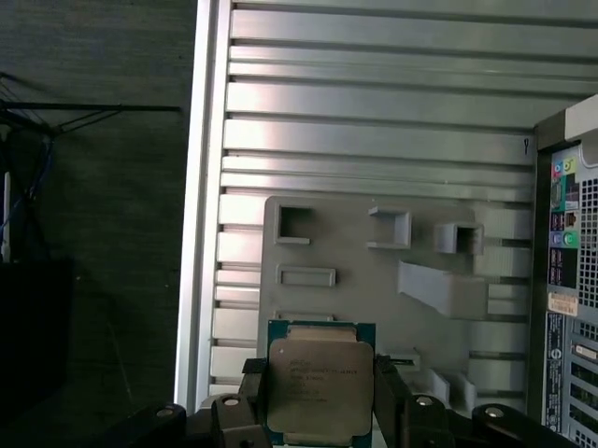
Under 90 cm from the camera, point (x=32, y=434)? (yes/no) No.
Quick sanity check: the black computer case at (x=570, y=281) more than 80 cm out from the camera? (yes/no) No.
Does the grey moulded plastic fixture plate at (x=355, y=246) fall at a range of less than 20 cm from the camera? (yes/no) No.
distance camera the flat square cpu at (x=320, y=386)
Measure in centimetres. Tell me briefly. Depth: 14.9 cm.
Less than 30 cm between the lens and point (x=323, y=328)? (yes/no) Yes.
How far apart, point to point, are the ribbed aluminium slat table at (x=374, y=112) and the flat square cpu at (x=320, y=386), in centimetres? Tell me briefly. 31.4 cm
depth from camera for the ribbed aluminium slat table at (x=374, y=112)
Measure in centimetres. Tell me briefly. 39.2 cm or so.
